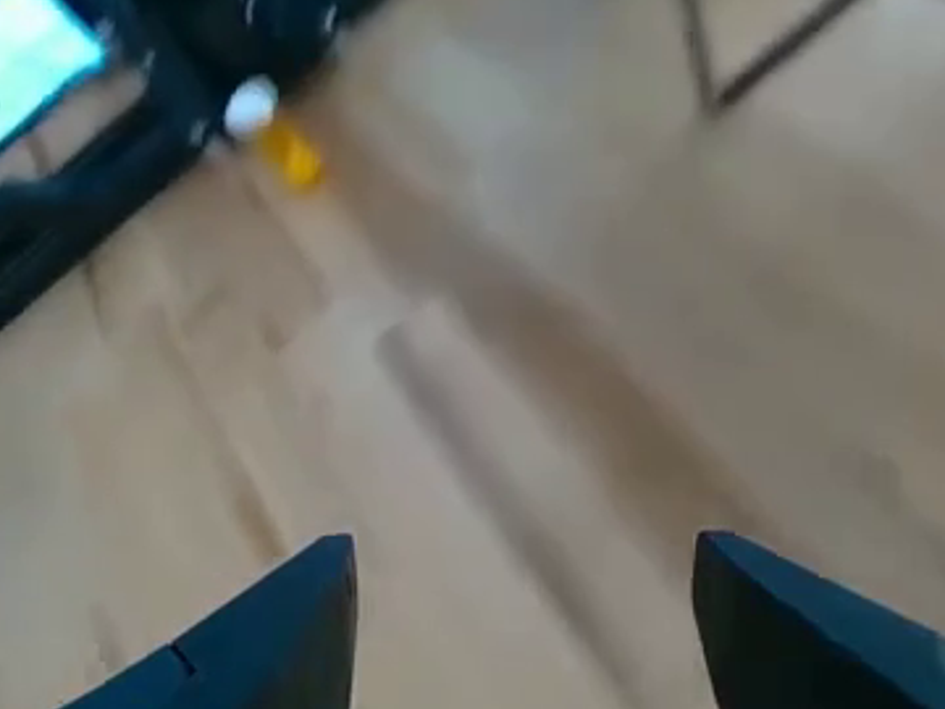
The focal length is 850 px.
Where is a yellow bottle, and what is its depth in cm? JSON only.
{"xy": [258, 122], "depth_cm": 46.4}
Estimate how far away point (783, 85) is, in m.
0.397
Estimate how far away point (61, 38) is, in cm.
69.2
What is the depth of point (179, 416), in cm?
46.7
